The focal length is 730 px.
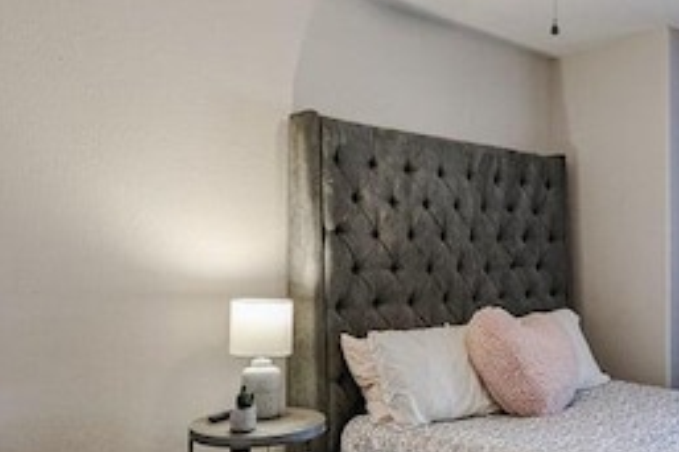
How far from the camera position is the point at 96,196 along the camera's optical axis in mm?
2657

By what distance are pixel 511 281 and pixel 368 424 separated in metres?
1.17

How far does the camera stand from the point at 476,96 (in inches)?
145

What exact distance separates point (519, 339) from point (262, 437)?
3.35ft

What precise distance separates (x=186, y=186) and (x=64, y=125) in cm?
44

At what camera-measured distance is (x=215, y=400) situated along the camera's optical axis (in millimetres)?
2833

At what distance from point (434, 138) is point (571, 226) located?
1069mm

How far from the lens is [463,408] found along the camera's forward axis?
8.61ft

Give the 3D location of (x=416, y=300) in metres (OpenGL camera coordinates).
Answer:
(0.35, -0.33, -3.14)

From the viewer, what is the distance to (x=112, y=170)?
2.70m

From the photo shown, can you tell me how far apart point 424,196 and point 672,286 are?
1347 mm

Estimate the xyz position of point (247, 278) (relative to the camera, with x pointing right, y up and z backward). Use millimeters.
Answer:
(-333, -215, -2947)

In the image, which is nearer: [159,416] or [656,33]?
[159,416]

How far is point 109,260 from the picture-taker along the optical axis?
2663mm

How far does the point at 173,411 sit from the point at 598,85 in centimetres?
263

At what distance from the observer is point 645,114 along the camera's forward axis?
3.50m

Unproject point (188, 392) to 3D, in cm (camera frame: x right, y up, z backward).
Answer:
(-53, -62, -278)

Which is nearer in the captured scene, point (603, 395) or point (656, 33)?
point (603, 395)

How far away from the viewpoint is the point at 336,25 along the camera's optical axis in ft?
10.6

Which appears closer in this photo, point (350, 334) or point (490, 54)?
point (350, 334)

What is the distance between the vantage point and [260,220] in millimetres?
2993
